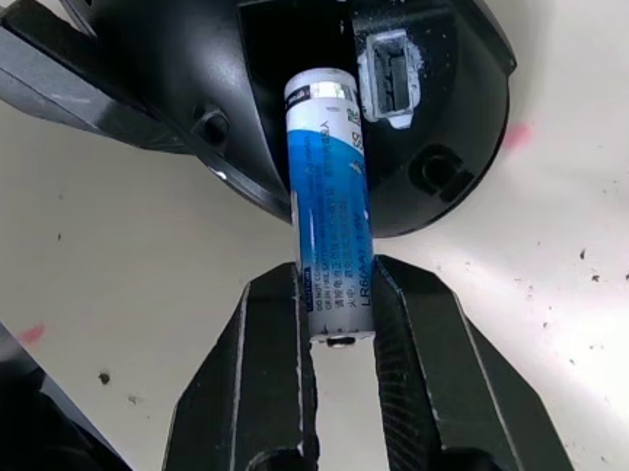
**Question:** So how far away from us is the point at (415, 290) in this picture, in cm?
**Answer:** ~8.5 centimetres

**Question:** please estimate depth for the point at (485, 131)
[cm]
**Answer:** ~10.4 centimetres

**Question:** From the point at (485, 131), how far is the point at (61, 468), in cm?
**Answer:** ~26.8 centimetres

